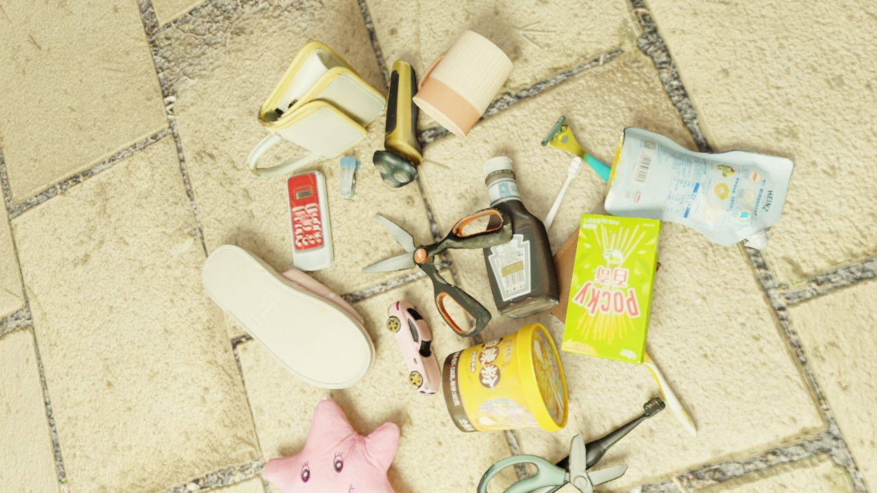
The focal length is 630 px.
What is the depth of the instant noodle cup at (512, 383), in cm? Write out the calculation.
Edge pixels: (441, 376), (565, 376)
True size ≈ 14.0 cm
Size in pixels = 565 − 441 = 124 px
Distance = focal length × true size / size in pixels = 630 × 14.0 / 124 = 71.1 cm
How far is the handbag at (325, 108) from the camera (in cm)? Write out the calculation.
Edge pixels: (338, 54), (255, 175)
True size ≈ 18.5 cm
Size in pixels = √((338 − 255)² + (175 − 54)²) = 147 px
Distance = focal length × true size / size in pixels = 630 × 18.5 / 147 = 79.3 cm
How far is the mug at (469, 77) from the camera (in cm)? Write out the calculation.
Edge pixels: (491, 42), (433, 119)
True size ≈ 12.2 cm
Size in pixels = √((491 − 433)² + (119 − 42)²) = 96 px
Distance = focal length × true size / size in pixels = 630 × 12.2 / 96 = 80.1 cm
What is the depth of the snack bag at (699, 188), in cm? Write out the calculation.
Edge pixels: (609, 172), (783, 207)
True size ≈ 19.9 cm
Size in pixels = √((783 − 609)² + (207 − 172)²) = 177 px
Distance = focal length × true size / size in pixels = 630 × 19.9 / 177 = 70.8 cm
